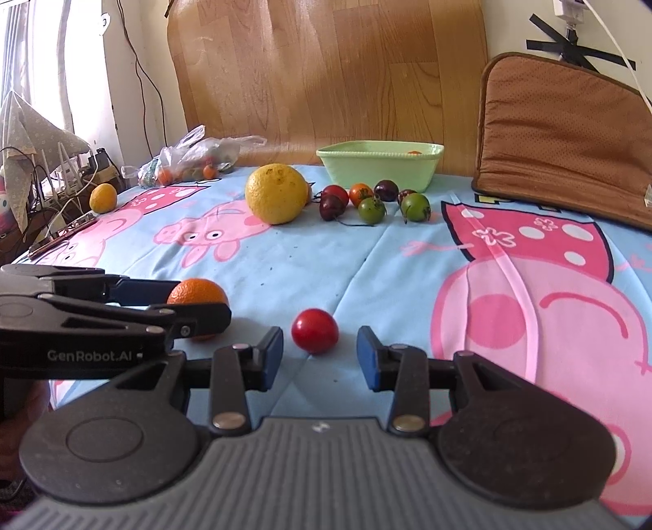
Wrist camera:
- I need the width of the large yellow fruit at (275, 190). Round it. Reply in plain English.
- A grasp on the large yellow fruit at (275, 190) requires a jaw opening of about 6 centimeters.
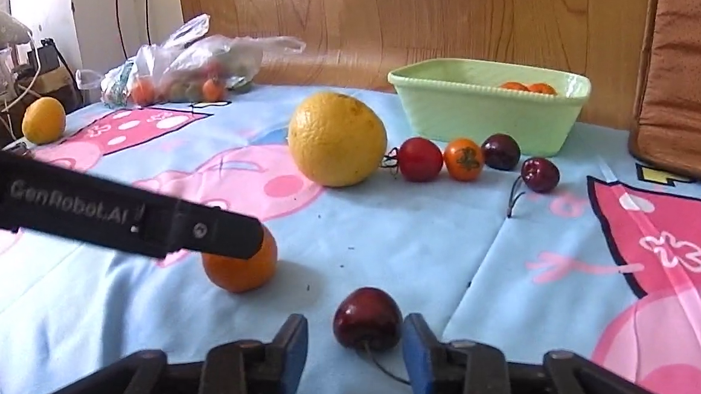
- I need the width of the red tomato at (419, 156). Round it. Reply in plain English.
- A grasp on the red tomato at (419, 156) requires a jaw opening of about 3 centimeters.
